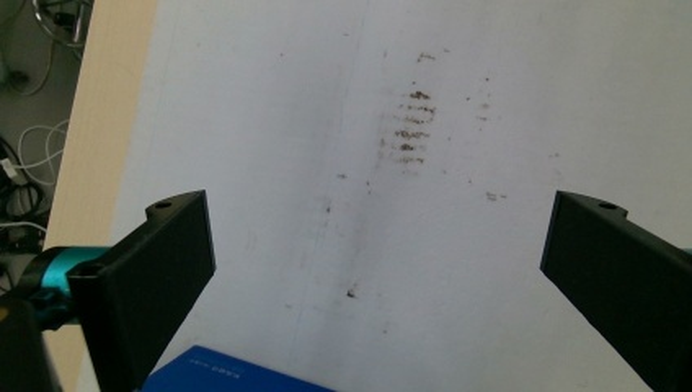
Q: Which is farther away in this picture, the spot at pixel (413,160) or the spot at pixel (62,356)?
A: The spot at pixel (62,356), it's more distant.
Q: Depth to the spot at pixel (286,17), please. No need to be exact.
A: Somewhere near 32 cm.
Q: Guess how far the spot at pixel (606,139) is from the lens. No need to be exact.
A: I'd say 28 cm.
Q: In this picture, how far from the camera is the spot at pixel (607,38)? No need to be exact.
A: Somewhere near 28 cm.
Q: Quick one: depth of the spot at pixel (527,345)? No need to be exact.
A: Somewhere near 29 cm.
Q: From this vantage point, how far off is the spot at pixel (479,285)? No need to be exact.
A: About 29 cm from the camera.
